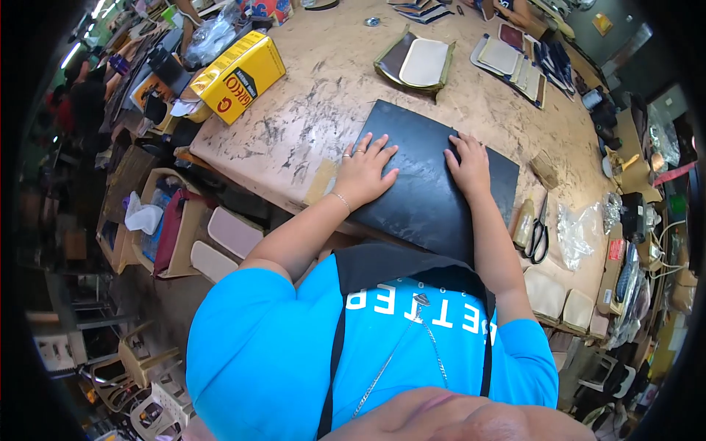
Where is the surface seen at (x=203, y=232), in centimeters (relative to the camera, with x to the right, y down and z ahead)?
(-55.8, 5.4, 66.8)

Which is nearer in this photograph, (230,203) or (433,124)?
(433,124)

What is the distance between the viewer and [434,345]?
20.6 centimetres

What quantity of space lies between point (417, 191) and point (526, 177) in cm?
33.6

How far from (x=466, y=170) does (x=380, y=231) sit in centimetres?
22.3

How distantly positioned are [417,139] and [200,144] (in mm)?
595

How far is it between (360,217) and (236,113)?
1.437 ft

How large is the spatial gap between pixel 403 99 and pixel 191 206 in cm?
75.1

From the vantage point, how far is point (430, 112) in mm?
511

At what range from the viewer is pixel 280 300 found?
0.728 ft

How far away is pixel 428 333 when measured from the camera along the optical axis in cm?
21.8

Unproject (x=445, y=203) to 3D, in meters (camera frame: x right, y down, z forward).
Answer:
(0.185, -0.030, 0.461)

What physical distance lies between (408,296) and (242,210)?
3.809ft

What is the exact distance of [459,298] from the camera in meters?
0.259

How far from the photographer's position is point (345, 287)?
10.14 inches

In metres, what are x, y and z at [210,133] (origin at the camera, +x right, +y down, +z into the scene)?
(-0.427, -0.241, 0.517)

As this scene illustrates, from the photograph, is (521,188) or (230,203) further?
(230,203)

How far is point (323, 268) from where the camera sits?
334mm

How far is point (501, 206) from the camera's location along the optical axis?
0.457 m

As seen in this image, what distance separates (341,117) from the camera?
1.690 feet
